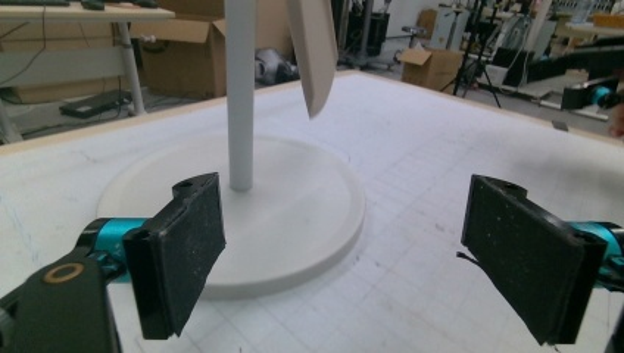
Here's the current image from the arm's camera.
(1) So how far away from us is pixel [83, 81] in this picture?
Solution: Approximately 2.05 m.
(2) Tell me the distance from the viewpoint to pixel [565, 255].
Solution: Approximately 0.06 m.
(3) How far back from the lens is pixel [217, 16]?
Solution: Approximately 2.30 m.
(4) So how far is pixel [83, 81] from pixel [143, 72]?
Solution: Approximately 0.39 m.
(5) Please give distance of pixel [565, 255] from pixel [217, 16].
Solution: Approximately 2.63 m.
(6) i need the depth for pixel [143, 72]
Solution: Approximately 2.31 m.
